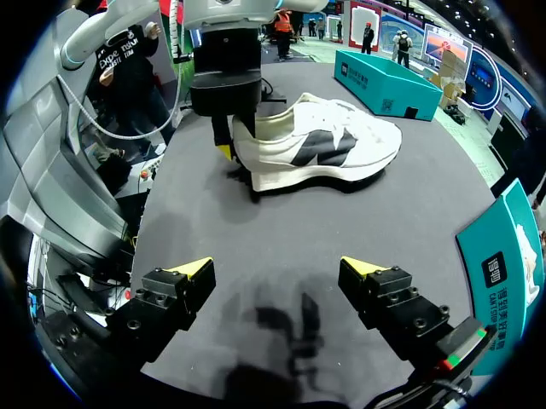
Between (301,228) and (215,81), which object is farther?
(301,228)

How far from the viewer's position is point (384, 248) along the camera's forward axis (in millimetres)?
233

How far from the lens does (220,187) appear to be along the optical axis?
319 mm

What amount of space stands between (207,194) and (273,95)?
408 mm

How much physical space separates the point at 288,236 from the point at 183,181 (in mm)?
237

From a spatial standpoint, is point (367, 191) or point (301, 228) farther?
point (367, 191)

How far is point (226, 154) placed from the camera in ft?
0.88

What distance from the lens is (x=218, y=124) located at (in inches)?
8.85

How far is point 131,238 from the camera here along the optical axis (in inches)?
20.12

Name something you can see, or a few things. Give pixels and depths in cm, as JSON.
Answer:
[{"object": "white shoe", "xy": [320, 149], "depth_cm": 25.1}]

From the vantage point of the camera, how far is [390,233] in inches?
9.64

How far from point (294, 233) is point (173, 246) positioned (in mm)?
197

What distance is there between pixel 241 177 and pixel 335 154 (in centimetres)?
17.1

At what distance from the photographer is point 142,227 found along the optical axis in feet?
0.90

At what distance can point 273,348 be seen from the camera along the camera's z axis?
165 mm

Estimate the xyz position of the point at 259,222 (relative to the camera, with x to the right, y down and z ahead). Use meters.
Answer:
(-0.026, 0.041, 0.274)

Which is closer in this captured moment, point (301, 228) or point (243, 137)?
point (243, 137)

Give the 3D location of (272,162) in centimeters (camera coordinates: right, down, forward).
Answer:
(-0.6, -4.8, 25.2)
